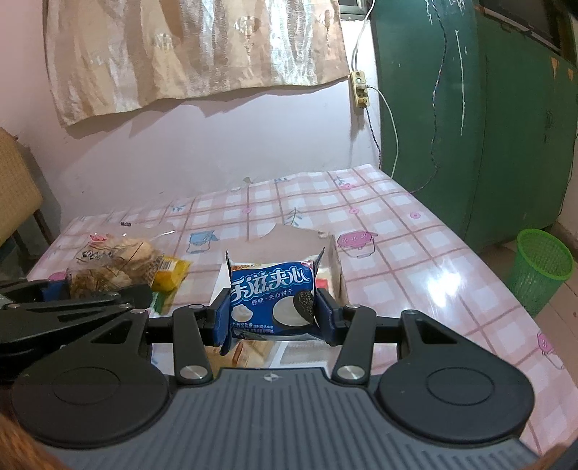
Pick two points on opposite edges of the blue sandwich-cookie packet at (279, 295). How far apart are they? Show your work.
Real span ~ 4.0 cm
Edges: (230, 298), (315, 294)
Span in the image = sqrt((315 - 230)**2 + (298 - 294)**2) = 85 px
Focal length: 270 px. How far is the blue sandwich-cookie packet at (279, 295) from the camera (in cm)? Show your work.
Distance from the camera = focal length * real span / span in the image = 270 * 4.0 / 85 = 12.7 cm
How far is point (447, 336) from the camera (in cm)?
6.4
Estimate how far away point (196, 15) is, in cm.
67.9
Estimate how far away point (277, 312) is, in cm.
11.8
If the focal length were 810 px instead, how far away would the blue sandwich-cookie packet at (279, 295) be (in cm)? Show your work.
Distance from the camera = focal length * real span / span in the image = 810 * 4.0 / 85 = 38.1 cm
